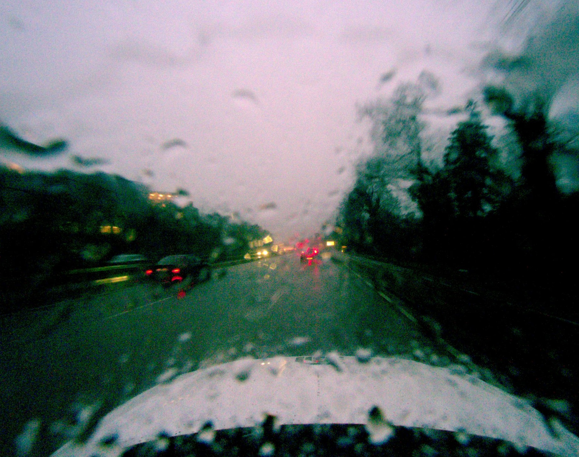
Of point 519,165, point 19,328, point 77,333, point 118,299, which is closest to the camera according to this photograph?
point 77,333

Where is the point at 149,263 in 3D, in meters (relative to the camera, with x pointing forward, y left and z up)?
(12.41, 5.51, -1.42)

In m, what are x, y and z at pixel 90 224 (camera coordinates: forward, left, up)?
(42.32, 26.27, 0.38)

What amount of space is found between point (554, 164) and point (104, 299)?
1303 inches

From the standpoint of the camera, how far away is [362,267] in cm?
1933

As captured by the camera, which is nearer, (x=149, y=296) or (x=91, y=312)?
(x=91, y=312)

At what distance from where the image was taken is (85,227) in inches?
1490

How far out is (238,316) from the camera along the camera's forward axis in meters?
6.62

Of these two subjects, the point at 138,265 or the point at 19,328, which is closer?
the point at 19,328

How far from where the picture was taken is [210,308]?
25.6 ft

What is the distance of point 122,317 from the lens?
7.35 metres

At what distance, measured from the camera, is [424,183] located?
30.0 metres

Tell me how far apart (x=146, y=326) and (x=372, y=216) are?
58.7 metres

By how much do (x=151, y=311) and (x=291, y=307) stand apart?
3496 millimetres

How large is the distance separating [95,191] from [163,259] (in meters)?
35.2

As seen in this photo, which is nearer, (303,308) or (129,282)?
(303,308)

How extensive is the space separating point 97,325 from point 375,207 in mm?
60860

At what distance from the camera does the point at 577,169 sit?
1226cm

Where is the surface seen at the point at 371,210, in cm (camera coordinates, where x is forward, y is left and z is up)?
(6283, -1793, 375)

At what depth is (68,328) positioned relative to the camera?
6.54 metres

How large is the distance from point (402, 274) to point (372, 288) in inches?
168

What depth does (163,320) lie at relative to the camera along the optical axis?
21.7 feet

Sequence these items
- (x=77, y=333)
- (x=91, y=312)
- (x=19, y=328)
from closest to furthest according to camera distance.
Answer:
(x=77, y=333), (x=19, y=328), (x=91, y=312)
